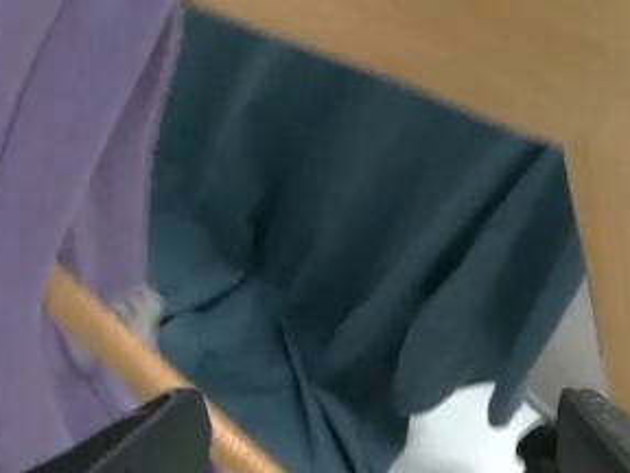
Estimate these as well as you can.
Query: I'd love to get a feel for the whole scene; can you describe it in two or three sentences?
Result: Dark teal cloth fills the middle of the view in loose folds, and purple cloth hangs down the left side. A light wooden piece forms a corner at the upper right, and a round wooden rod slants across the lower left. Dark gripper tips poke in at the bottom, and a pale surface shows at the lower right.
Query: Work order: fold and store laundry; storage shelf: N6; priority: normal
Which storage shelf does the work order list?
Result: The work order lists storage shelf N6.
Query: How far is the dark teal t-shirt located at (318,277) from me, looking through this camera in centimeters? Answer in JSON.
Result: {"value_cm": 68.8}
Query: Distance of the dark teal t-shirt located at (318,277) relative to the spot at pixel (121,180) in centimeters? Answer in JSON.
Result: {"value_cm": 50.8}
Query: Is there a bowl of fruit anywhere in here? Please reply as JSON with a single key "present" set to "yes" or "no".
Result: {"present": "no"}
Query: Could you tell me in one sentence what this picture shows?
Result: It is a blurry close-up of purple and dark teal fabric beside pale wooden bars, with dark gripper tips at the bottom edge.
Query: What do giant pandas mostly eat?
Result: Giant pandas mostly eat bamboo.
